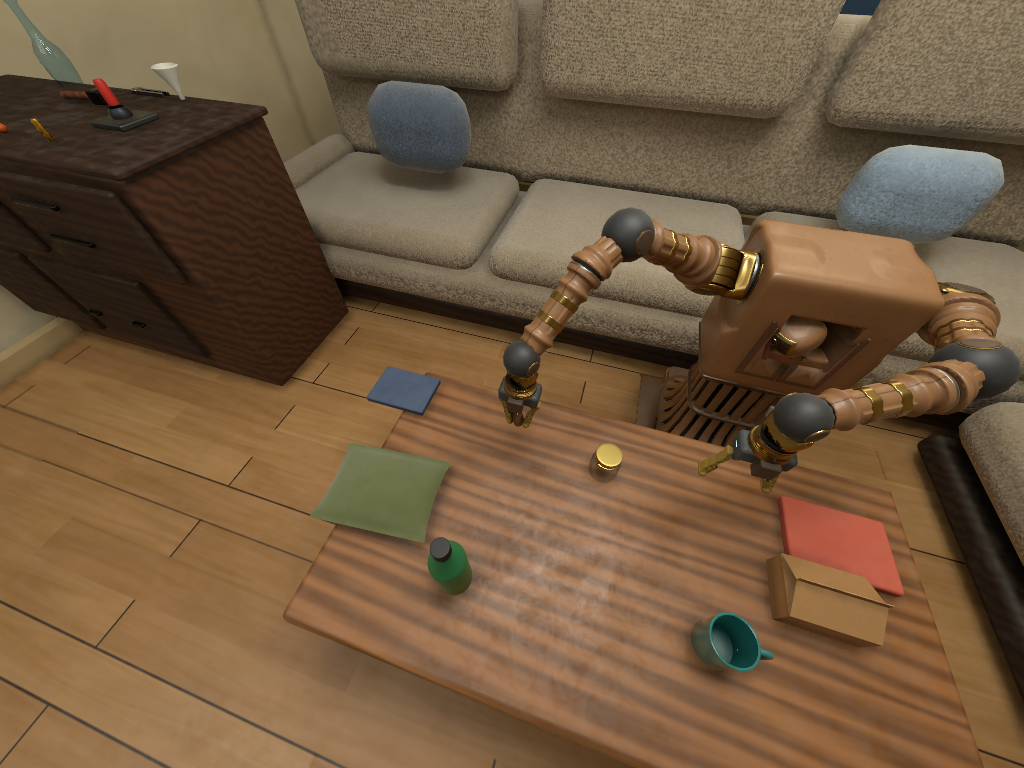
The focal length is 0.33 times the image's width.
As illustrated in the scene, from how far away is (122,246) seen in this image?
1.147m

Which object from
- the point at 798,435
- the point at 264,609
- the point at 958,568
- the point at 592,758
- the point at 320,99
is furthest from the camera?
the point at 320,99

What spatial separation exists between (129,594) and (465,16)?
234.5cm

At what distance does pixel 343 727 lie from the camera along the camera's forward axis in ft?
3.216

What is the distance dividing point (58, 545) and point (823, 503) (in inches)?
92.83

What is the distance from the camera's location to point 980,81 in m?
1.166

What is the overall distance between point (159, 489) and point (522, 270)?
5.300 feet

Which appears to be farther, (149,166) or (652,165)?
(652,165)

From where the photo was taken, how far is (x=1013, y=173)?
4.582 feet

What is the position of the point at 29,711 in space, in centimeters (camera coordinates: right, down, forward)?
(-130.7, 88.7, 99.5)

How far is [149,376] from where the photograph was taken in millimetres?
1713

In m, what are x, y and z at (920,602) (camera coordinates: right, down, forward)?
(0.864, 0.462, 0.777)

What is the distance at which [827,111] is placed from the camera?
1369mm

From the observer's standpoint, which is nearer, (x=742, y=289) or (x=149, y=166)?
(x=742, y=289)

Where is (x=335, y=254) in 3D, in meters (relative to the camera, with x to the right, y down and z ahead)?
(-0.821, -0.602, 1.709)

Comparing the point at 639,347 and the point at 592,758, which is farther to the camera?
the point at 639,347

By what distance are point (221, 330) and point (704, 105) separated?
6.781 ft

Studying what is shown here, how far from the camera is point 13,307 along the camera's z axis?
173.3 centimetres

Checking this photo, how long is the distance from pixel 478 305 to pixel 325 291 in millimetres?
768

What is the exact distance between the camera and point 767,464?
0.595m

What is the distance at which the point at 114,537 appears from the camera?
4.175ft

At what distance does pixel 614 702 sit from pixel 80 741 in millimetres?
1391

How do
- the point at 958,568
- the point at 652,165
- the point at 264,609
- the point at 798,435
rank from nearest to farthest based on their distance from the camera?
the point at 798,435
the point at 264,609
the point at 958,568
the point at 652,165
